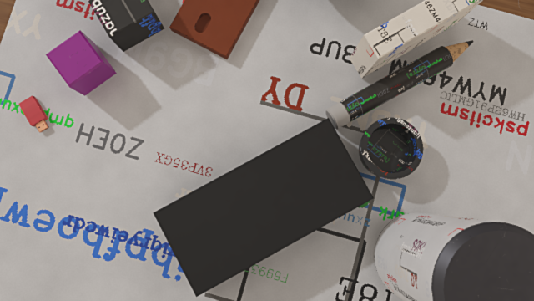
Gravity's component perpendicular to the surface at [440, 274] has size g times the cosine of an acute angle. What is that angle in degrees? 43
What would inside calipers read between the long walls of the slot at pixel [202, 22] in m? 0.01
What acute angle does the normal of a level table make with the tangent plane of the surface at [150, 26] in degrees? 0
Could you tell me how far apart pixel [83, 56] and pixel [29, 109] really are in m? 0.07
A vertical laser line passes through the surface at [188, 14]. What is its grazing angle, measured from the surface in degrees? 90
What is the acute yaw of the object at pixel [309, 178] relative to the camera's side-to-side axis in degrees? 29
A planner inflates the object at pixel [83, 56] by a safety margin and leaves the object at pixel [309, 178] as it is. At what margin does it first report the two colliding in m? 0.11
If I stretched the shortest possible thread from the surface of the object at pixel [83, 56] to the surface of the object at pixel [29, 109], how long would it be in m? 0.03
